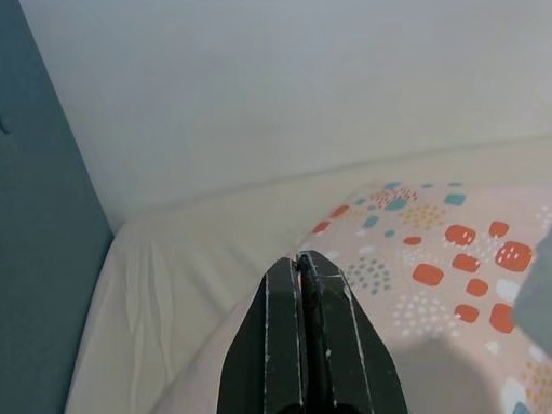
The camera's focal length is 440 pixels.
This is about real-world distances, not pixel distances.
[request] How far is point <285, 293> from point <102, 279>? A rough figure will do.
[reply] 75 centimetres
[request] Verify: point <285, 293> has smaller depth from the camera than point <203, 306>.
[reply] yes
[request] Relative to point <299, 404>, how far back does point <474, 232> sit? A rough figure will do.
[reply] 44 centimetres
[request] For this image, determine the depth of point <102, 279>. A rough figure will do.
[reply] 76 centimetres
[request] what depth is point <434, 226> at
A rough figure will do.
[reply] 53 centimetres
[request] Find out if point <126, 302> is farther than 30 centimetres from the camera
[reply] yes
